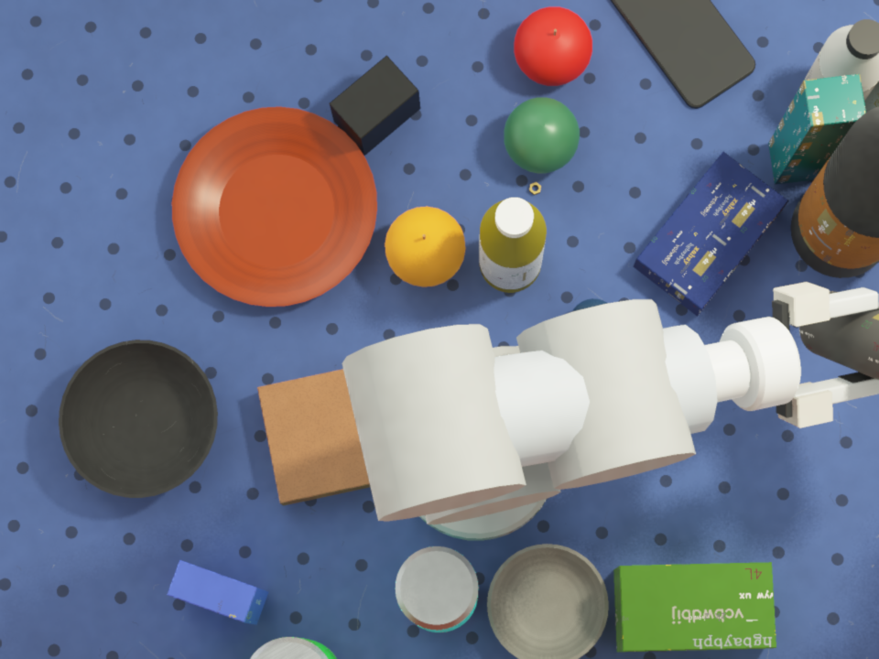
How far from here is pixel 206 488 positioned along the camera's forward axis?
1.60 m

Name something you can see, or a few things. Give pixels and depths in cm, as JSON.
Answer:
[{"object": "bottle", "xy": [512, 244], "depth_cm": 148.6}, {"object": "box", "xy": [815, 126], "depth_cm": 146.4}]

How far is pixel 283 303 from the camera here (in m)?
1.61

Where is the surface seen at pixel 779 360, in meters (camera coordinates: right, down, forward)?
(0.252, 0.023, 1.360)

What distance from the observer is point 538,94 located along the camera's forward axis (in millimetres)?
1658

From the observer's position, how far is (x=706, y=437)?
1599 mm

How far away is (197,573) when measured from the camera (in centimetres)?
149.9

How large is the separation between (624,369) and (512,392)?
0.08 meters

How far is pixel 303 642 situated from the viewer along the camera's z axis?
146.7 cm

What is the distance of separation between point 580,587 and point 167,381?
1.317 ft

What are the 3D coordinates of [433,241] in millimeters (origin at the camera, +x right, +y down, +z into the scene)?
(-5, -75, 1570)

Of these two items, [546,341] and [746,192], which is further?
[746,192]

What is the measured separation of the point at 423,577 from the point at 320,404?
0.665 feet

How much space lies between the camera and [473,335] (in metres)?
1.28

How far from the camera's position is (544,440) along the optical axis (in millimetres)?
1292

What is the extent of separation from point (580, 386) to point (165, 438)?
0.46 m

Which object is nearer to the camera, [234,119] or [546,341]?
[546,341]

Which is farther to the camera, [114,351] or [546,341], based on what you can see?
[114,351]
